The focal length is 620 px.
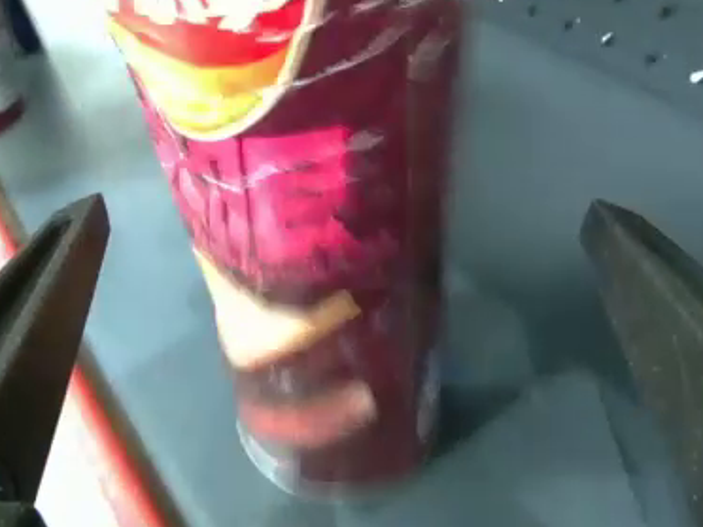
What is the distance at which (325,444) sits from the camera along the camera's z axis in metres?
0.167

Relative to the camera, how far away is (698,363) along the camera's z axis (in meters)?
0.091

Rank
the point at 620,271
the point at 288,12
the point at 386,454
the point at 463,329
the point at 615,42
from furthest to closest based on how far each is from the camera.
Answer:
the point at 615,42, the point at 463,329, the point at 386,454, the point at 620,271, the point at 288,12

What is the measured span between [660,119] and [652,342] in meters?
0.248

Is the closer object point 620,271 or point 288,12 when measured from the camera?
point 288,12

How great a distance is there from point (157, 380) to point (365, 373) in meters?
0.109

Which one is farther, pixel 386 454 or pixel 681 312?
pixel 386 454

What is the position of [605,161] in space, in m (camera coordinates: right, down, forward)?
(0.118, -0.048, 0.295)

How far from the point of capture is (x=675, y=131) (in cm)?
30.4

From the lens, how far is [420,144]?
11.0 cm

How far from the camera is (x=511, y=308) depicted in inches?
9.58

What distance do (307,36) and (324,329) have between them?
0.067 meters

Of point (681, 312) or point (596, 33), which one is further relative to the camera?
point (596, 33)

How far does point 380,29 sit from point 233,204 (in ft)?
0.139

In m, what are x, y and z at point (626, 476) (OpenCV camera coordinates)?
(0.085, 0.066, 0.200)

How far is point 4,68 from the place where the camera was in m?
0.271

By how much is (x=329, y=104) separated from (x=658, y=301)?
60 mm

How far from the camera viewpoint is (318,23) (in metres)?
0.086

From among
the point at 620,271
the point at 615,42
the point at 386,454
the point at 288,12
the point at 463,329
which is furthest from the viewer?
the point at 615,42

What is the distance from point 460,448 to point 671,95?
0.709ft

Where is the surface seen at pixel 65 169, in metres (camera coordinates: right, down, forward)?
(-0.147, -0.049, 0.305)

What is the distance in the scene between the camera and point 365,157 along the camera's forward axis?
10.5 cm

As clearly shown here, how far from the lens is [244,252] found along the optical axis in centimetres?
12.1
